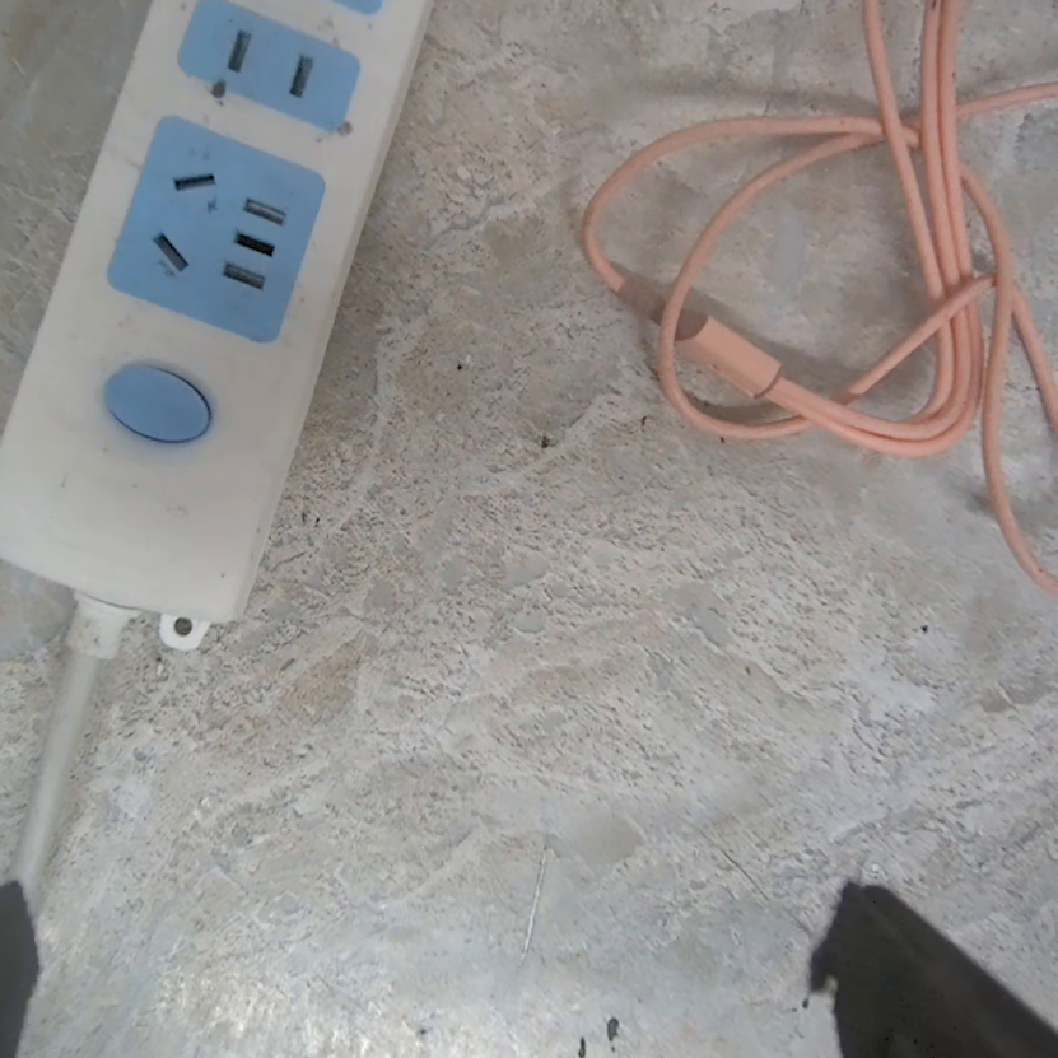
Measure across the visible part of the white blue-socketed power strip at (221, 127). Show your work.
Actual size ≈ 5.1 cm
Edges: (121, 95), (377, 177)
Size in the image = √((377 - 121)² + (177 - 95)²) = 269 px
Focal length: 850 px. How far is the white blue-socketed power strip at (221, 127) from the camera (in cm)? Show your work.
Depth = focal length · actual size / size in the image = 850 · 5.1 / 269 = 16.1 cm
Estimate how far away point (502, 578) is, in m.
0.204
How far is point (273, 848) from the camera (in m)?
0.193
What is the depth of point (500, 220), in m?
0.207
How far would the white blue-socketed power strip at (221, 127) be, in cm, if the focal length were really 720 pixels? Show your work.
Depth = focal length · actual size / size in the image = 720 · 5.1 / 269 = 13.7 cm
